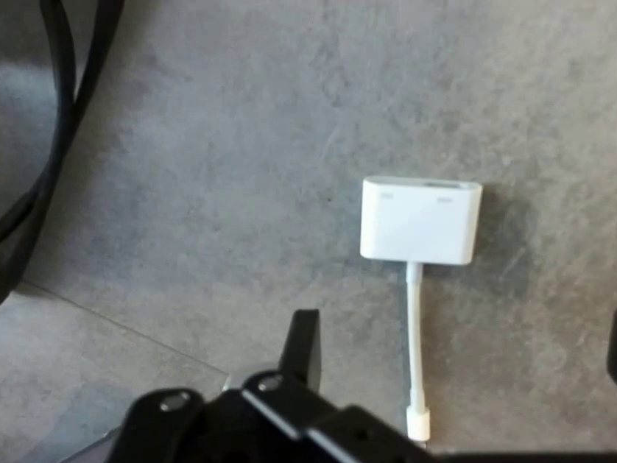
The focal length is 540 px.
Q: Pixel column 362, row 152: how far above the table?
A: It's 0.0 centimeters up.
